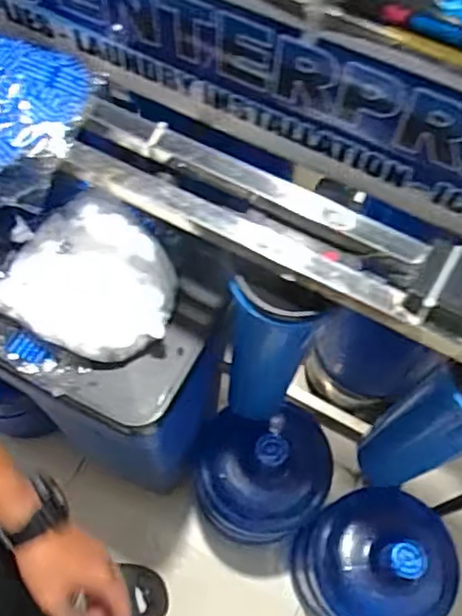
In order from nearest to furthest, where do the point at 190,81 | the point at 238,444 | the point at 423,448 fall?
the point at 190,81 < the point at 423,448 < the point at 238,444

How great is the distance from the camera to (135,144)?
658 millimetres

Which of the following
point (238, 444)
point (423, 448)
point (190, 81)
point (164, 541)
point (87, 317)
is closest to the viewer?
point (190, 81)

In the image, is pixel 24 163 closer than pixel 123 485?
Yes

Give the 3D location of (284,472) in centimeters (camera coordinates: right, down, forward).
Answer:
(9.4, 29.1, 114.4)

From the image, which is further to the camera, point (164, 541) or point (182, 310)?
point (164, 541)

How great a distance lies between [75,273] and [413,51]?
0.448 meters

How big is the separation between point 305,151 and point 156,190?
0.154 m

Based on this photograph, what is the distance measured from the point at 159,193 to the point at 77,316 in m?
0.212

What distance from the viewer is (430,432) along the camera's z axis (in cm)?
97.9

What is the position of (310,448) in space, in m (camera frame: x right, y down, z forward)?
(0.147, 0.262, 1.209)

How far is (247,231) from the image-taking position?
2.002 ft

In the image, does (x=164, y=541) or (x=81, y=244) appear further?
(x=164, y=541)

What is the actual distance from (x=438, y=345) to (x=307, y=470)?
65.4 centimetres

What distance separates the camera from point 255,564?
1.428 metres

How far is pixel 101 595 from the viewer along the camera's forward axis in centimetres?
61.6

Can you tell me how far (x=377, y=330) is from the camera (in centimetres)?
118.8

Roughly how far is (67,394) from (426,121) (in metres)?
0.505

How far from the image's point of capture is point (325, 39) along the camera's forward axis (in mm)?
514

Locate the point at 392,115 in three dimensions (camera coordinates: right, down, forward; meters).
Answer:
(0.135, -0.162, 0.557)

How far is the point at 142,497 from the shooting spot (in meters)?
1.438

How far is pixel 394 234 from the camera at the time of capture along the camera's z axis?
2.017 feet

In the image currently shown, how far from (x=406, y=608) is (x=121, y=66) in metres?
0.933
